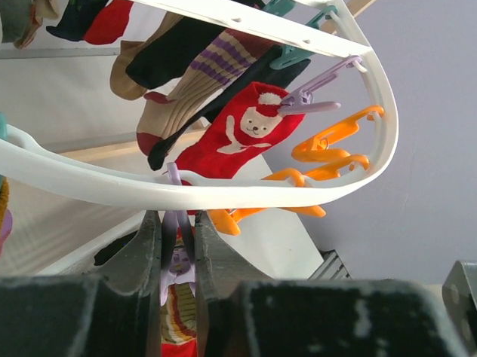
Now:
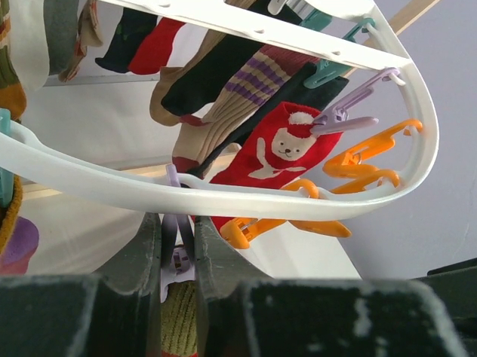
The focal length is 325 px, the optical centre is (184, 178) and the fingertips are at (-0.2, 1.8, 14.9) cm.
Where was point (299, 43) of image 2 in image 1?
[273, 32]
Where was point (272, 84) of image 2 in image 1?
[237, 64]
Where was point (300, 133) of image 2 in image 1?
[267, 112]
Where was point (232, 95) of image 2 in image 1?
[198, 73]
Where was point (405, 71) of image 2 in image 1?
[366, 59]
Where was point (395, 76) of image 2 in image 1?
[358, 63]
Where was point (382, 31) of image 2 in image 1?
[344, 18]
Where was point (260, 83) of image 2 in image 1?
[224, 62]
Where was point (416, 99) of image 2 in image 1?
[377, 85]
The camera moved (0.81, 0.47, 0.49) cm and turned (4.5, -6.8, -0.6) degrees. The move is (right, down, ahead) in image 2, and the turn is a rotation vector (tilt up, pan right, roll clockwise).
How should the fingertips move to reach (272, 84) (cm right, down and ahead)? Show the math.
In image 1: (237, 64)
Lens distortion: small
Corrected for the turn = (237, 64) rotated by (-4.5, 6.8, 0.6) degrees = (277, 90)
Parallax in y = 90 - 84 = 6 px, too small to triangulate
Depth ~ 28.8 cm
Right of the camera = (x - centre x) * depth / focal length = (272 - 184) * 28.8 / 325 = 7.8 cm
Down from the camera = (y - centre y) * depth / focal length = (84 - 178) * 28.8 / 325 = -8.3 cm
From the fingertips = (right, down, depth) - fingertips = (7.8, -8.3, 28.8) - (-0.2, 1.8, 14.9) = (8.0, -10.1, 13.9) cm
Would the fingertips close on that exact spot? no
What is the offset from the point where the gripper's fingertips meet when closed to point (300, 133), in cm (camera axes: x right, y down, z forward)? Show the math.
In image 1: (267, 112)
Lens distortion: small
Corrected for the turn = (267, 112) rotated by (-4.5, 6.8, 0.6) degrees = (309, 137)
Parallax in x = 309 - 300 = 9 px, too small to triangulate
Depth ~ 27.1 cm
Right of the camera = (x - centre x) * depth / focal length = (300 - 184) * 27.1 / 325 = 9.7 cm
Down from the camera = (y - centre y) * depth / focal length = (133 - 178) * 27.1 / 325 = -3.8 cm
From the fingertips = (right, down, depth) - fingertips = (9.7, -3.8, 27.1) - (-0.2, 1.8, 14.9) = (9.9, -5.6, 12.2) cm
Would the fingertips close on that exact spot? no
